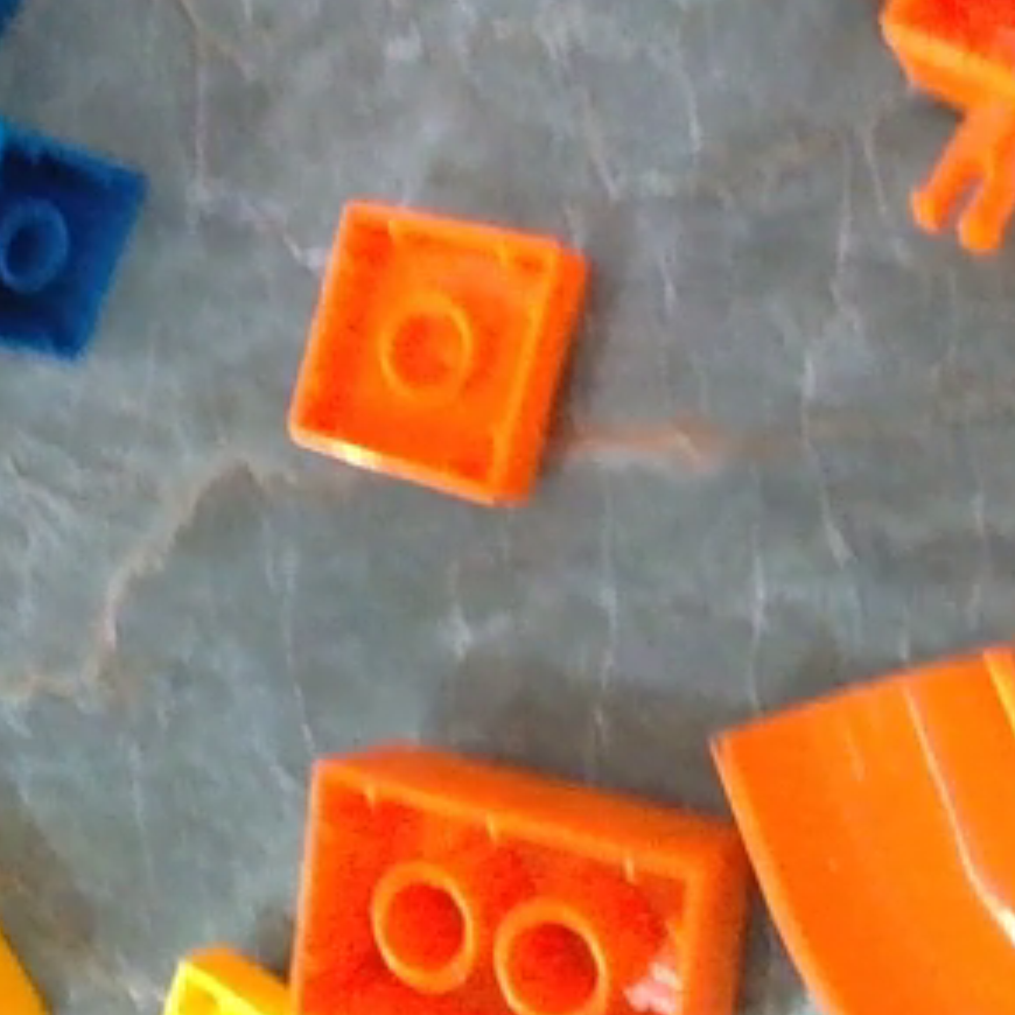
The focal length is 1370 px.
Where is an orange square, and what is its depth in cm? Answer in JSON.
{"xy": [446, 313], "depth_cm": 17.5}
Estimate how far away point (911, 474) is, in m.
0.153
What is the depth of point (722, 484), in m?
0.165
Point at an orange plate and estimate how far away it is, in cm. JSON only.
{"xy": [523, 932], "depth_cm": 15.1}
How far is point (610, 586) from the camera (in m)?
0.171
